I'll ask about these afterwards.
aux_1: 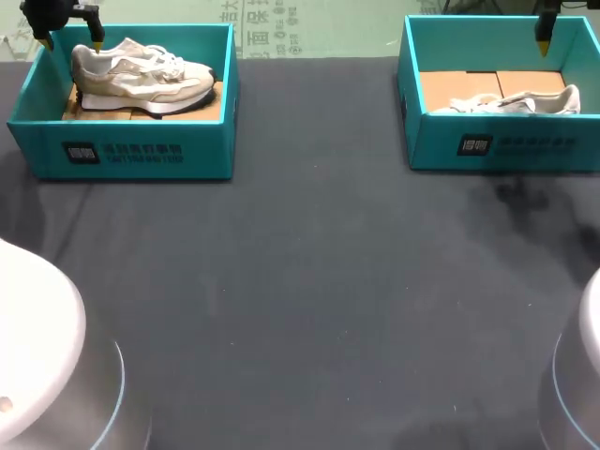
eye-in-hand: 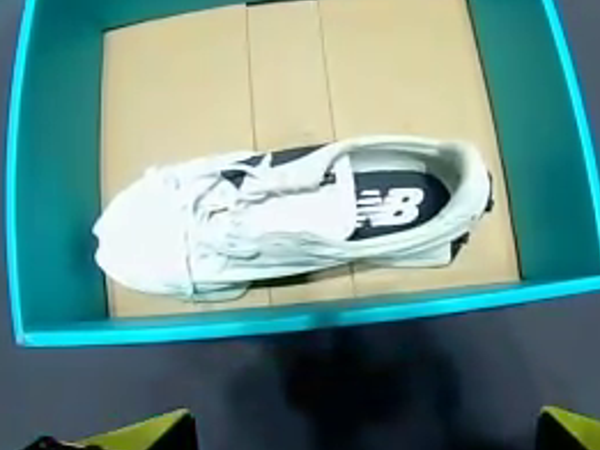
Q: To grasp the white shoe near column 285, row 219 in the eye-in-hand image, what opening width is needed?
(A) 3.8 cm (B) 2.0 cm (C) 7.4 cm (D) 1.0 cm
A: C
